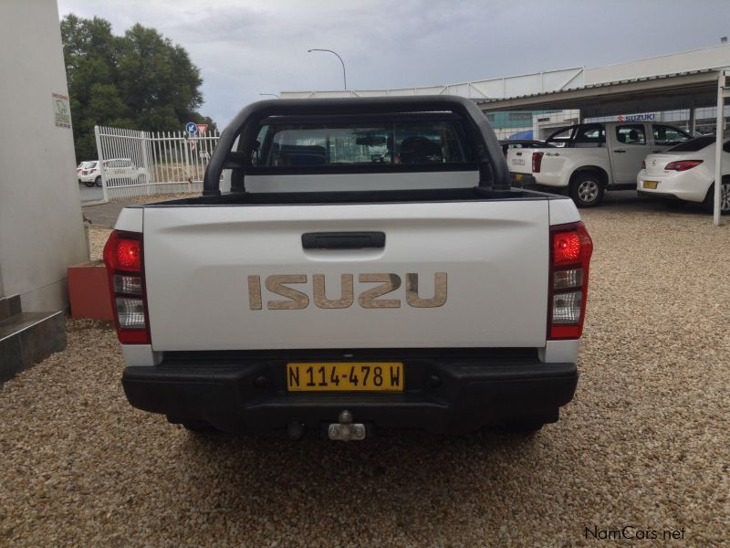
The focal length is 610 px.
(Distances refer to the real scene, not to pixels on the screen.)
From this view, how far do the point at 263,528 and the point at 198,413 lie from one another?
594mm

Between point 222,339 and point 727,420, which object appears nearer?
point 222,339

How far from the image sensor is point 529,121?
208 feet

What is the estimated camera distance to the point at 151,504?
2.68 meters

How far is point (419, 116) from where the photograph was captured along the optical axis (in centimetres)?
413

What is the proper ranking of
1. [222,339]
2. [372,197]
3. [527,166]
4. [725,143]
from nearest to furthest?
1. [222,339]
2. [372,197]
3. [725,143]
4. [527,166]

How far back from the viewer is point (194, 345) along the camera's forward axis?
228 cm

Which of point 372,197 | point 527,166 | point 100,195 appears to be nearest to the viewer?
point 372,197

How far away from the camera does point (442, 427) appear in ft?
7.47

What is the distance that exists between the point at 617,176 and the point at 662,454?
1166cm

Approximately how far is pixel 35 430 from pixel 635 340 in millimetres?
4287

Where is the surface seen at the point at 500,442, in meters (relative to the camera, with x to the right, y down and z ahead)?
(0.72, 0.89, 3.21)

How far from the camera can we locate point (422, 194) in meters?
3.58

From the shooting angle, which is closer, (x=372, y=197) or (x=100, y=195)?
(x=372, y=197)

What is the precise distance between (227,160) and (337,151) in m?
0.97

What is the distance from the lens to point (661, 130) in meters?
13.7

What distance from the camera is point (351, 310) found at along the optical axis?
7.34 feet

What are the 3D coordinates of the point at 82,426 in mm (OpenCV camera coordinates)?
(-1622, 872, 3486)

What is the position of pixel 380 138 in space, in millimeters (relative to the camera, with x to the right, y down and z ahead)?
(102, -919, 4117)

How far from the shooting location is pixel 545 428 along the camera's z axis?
337cm

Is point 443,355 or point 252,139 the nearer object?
point 443,355

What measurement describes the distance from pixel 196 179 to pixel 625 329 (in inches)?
748

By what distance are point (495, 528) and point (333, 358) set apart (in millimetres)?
980
